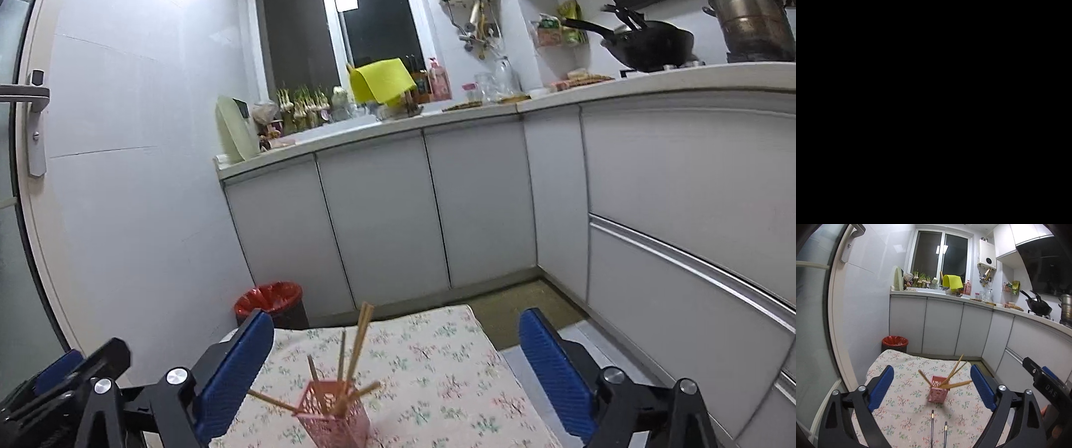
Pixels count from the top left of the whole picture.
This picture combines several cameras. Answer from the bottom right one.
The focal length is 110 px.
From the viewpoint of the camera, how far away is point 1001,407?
0.048 metres

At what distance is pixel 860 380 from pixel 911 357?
0.394m

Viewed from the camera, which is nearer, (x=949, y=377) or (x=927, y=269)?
(x=949, y=377)

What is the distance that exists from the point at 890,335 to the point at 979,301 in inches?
45.76

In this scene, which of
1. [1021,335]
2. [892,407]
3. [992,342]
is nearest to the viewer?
[892,407]

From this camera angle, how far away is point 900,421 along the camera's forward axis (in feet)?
0.913

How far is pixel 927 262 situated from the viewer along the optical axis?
1451 mm

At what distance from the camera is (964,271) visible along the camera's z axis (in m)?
1.531

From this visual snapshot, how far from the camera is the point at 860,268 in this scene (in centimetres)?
38.9

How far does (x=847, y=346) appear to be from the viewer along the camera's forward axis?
0.420 meters

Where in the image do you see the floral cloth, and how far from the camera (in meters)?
[903,396], 0.394 meters

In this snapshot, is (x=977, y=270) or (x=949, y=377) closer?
(x=949, y=377)

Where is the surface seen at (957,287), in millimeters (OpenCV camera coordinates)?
(318, -649, 1232)

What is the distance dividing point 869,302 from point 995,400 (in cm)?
78.3

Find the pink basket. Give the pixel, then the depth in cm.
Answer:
(938, 393), 36.1 cm

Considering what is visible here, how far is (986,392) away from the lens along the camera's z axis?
74 mm

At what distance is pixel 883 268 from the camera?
678 millimetres

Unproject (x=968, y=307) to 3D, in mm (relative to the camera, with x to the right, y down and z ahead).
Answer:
(401, -330, 1083)

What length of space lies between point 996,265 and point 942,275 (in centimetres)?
96.5
